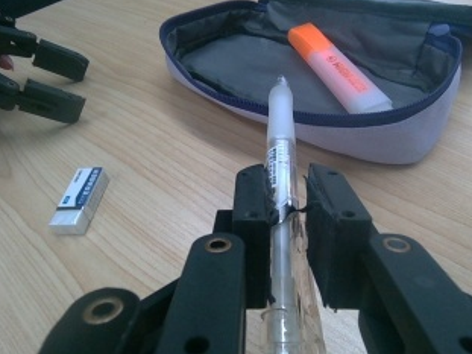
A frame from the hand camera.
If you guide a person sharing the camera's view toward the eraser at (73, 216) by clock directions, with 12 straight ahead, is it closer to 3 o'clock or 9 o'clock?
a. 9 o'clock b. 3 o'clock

a

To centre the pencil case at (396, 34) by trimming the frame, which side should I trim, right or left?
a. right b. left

b

